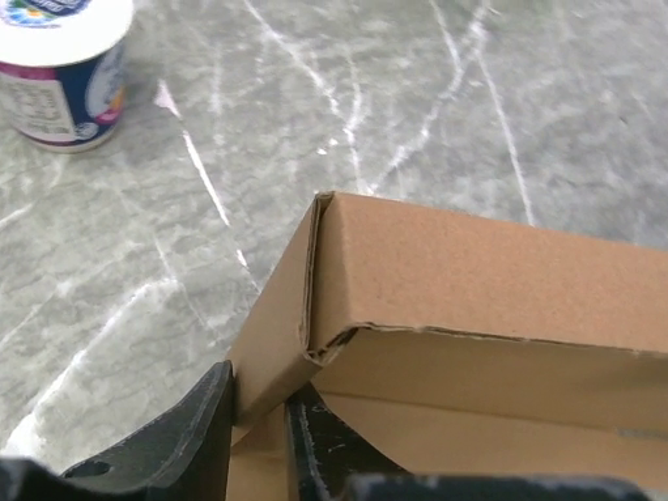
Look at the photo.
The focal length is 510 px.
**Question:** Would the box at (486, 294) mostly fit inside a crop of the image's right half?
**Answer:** yes

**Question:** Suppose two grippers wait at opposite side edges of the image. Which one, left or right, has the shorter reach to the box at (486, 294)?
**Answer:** right

